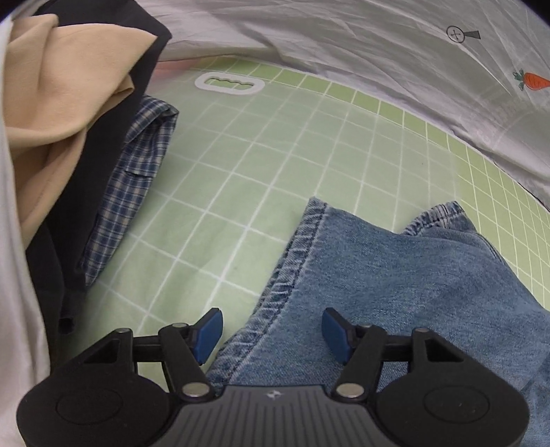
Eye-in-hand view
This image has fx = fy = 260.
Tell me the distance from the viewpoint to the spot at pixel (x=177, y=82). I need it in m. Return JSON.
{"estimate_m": 0.323}

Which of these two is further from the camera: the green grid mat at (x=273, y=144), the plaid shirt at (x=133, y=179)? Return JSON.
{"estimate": "green grid mat"}

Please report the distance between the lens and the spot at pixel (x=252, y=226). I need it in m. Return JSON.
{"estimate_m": 0.208}

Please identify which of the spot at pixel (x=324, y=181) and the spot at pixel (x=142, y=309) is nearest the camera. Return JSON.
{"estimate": "spot at pixel (x=142, y=309)"}

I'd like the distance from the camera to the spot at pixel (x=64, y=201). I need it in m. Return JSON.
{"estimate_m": 0.132}

